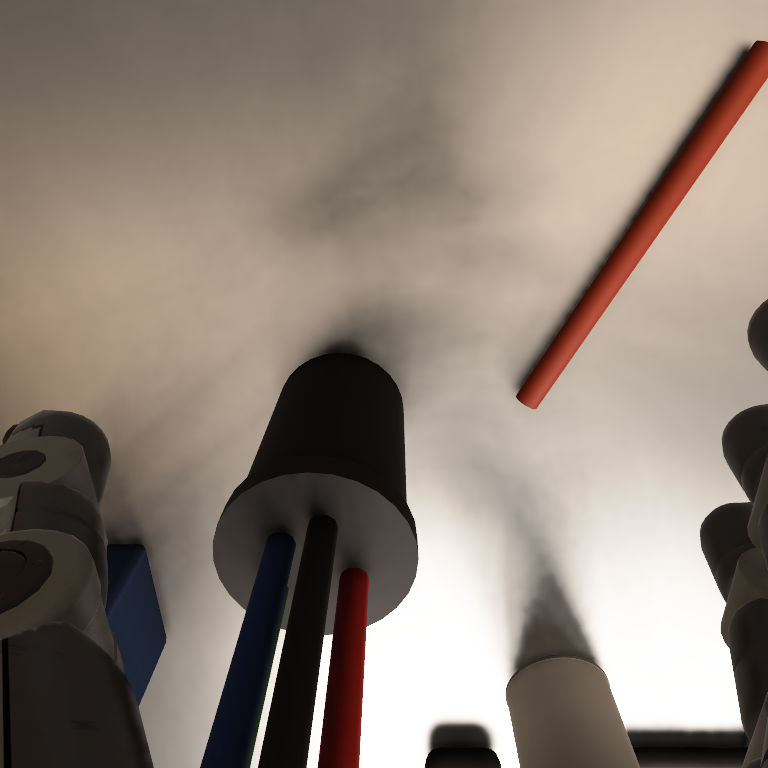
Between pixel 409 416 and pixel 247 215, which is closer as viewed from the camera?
pixel 247 215

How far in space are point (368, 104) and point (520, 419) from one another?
0.192 metres

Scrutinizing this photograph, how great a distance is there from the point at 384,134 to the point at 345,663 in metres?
0.235

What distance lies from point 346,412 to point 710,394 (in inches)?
8.63

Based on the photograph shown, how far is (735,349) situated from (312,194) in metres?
0.248

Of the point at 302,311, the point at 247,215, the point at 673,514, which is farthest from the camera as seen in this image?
the point at 673,514

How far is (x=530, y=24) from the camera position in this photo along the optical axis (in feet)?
0.901

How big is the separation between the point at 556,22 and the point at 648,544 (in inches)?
12.25

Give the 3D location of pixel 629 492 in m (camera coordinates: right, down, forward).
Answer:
(0.154, 0.068, 0.379)

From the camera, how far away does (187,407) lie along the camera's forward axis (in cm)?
35.9

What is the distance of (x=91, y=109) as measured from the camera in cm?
29.2

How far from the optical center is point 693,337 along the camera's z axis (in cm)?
33.6

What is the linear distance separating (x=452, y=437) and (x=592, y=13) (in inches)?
8.91

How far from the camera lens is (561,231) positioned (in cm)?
31.3

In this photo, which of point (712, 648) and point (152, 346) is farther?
point (712, 648)

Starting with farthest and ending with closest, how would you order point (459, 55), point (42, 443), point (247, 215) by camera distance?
point (247, 215) → point (459, 55) → point (42, 443)

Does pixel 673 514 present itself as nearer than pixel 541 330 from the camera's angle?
No

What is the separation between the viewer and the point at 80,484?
0.131 metres

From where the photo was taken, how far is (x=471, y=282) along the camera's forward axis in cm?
32.5

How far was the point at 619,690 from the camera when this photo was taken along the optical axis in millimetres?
453

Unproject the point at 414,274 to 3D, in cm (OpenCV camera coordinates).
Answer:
(1.6, -5.9, 32.4)

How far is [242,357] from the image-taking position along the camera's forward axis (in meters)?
0.345

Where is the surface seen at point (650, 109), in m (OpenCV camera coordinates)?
(0.127, -0.131, 0.288)
